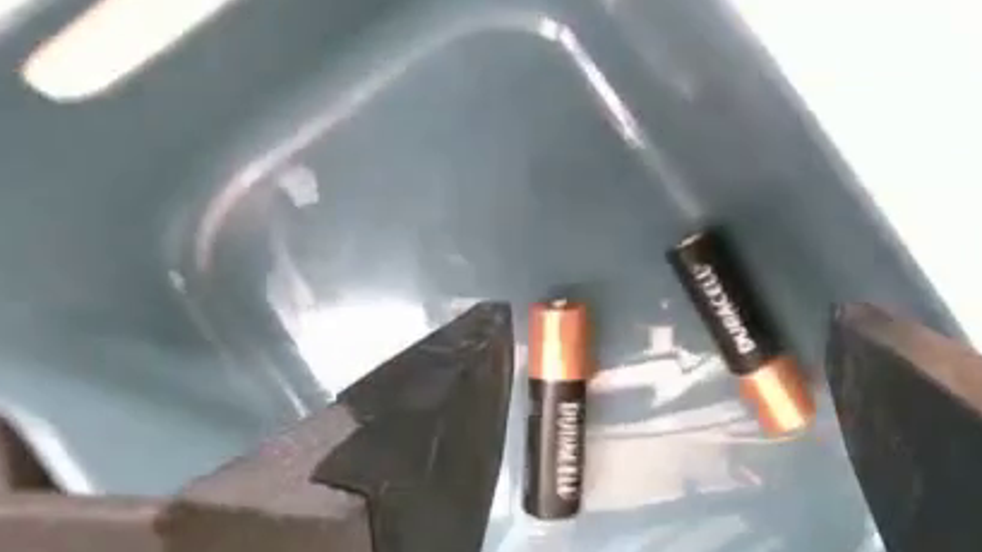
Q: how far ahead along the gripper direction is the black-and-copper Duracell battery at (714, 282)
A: 6.7 cm
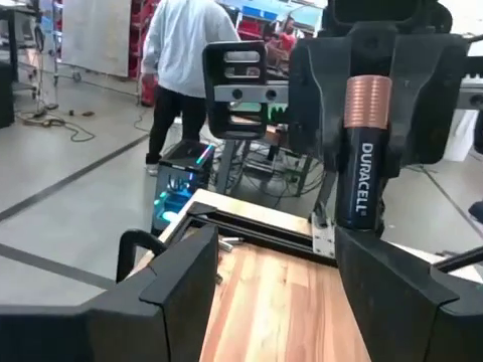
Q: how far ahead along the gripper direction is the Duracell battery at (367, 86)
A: 2.2 cm
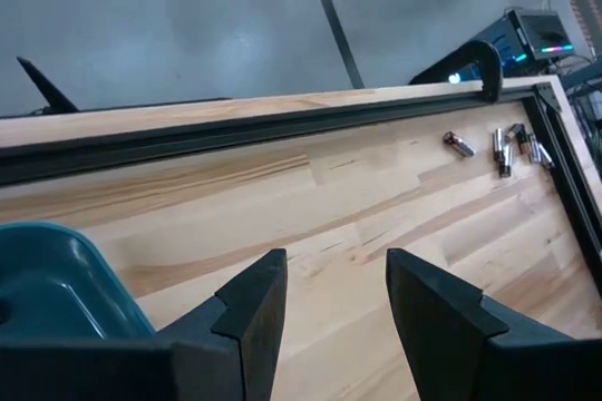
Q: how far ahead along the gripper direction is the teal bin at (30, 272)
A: 9.4 cm
